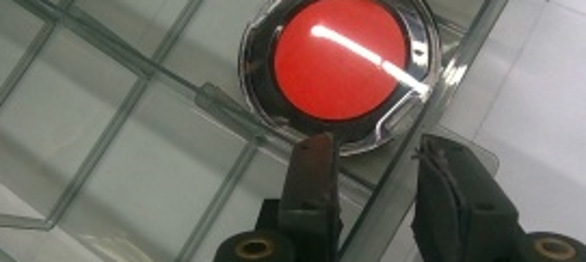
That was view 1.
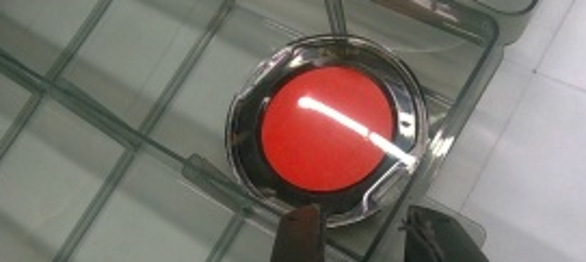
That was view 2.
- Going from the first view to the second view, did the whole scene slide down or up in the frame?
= down
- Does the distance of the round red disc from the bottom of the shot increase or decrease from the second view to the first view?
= increase
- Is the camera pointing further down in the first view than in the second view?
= yes
